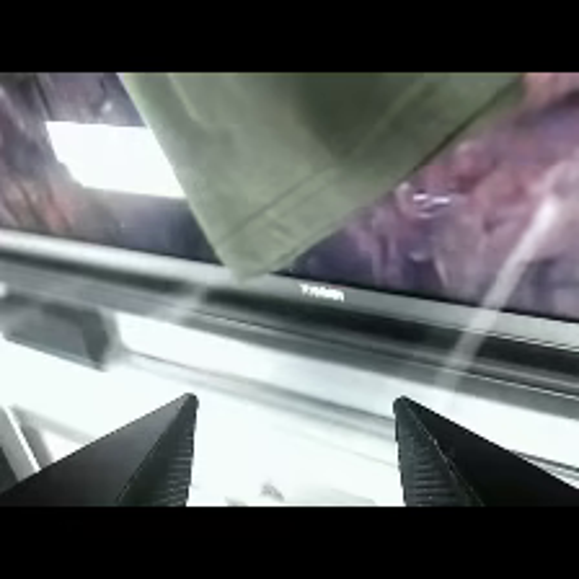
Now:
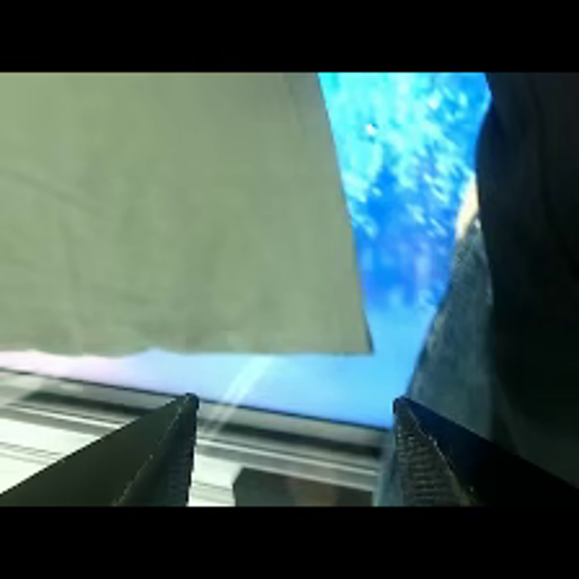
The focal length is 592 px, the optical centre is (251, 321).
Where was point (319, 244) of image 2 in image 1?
out of view
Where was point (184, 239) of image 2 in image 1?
out of view
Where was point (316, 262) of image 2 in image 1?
out of view
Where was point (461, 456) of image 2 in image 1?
on the gripper
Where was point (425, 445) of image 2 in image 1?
on the gripper
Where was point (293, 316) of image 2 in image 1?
out of view
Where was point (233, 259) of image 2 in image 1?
out of view
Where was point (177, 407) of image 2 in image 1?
on the gripper
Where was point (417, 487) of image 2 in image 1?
on the gripper
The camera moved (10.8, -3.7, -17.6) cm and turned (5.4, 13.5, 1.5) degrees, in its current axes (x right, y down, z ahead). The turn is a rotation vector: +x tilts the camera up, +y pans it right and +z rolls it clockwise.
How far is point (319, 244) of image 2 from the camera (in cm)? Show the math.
Same point in image 1: out of view, so can't triangulate
Depth by eye ≈ 30.0 cm
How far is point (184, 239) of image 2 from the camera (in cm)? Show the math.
Same point in image 1: out of view, so can't triangulate
Depth by eye ≈ 32.5 cm
